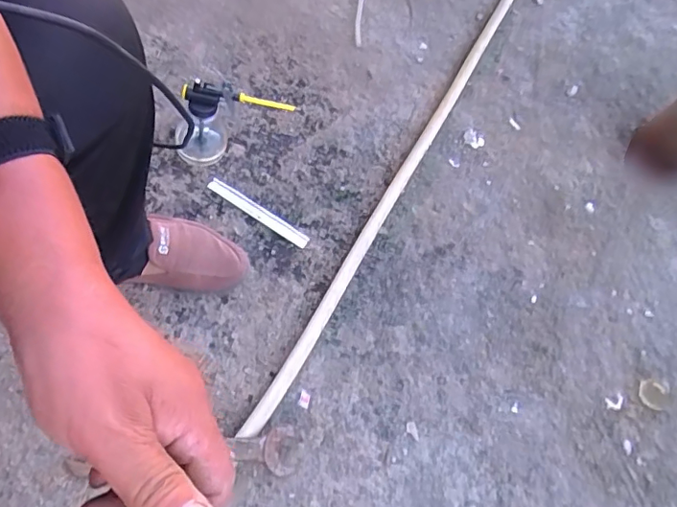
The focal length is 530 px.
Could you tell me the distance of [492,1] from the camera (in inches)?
40.82

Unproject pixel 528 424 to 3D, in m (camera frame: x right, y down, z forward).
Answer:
(0.238, 0.217, 0.757)

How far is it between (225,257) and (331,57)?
0.449m

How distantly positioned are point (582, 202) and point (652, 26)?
40.8cm

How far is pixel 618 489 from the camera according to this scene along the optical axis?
74.6 centimetres

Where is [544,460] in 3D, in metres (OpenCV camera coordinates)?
(0.250, 0.257, 0.745)

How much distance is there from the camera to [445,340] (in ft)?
2.586

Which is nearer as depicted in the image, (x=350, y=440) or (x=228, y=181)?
(x=350, y=440)

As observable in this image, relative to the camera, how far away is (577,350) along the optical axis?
2.667 ft

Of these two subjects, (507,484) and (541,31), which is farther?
(541,31)

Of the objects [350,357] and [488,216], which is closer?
[350,357]

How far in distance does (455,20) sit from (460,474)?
784 millimetres

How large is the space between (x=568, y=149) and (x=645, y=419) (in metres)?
0.417

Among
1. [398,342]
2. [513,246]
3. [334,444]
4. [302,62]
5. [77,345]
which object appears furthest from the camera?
[302,62]

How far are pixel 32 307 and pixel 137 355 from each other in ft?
0.165

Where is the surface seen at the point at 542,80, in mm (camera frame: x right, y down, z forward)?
(353, -309, 991)

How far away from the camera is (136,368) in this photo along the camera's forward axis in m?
0.225

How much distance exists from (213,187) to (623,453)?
0.657m

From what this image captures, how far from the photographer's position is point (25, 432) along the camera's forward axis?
0.618m

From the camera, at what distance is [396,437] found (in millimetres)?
721

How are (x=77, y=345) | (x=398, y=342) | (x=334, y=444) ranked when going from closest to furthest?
(x=77, y=345) → (x=334, y=444) → (x=398, y=342)

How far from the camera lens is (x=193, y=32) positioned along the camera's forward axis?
0.969 metres

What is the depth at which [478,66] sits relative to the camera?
0.970m
